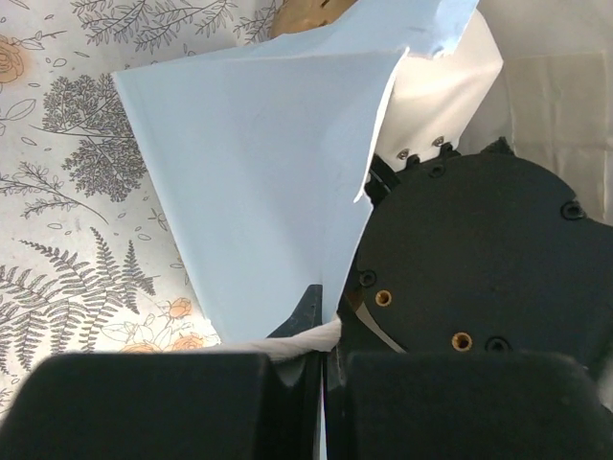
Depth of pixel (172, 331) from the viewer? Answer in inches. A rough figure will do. 14 inches
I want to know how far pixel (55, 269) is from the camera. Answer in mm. 309 millimetres
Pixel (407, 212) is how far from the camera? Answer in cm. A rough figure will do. 11 centimetres
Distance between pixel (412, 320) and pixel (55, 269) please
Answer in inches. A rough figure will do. 12 inches
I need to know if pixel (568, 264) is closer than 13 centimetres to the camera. yes
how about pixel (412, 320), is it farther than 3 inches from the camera yes
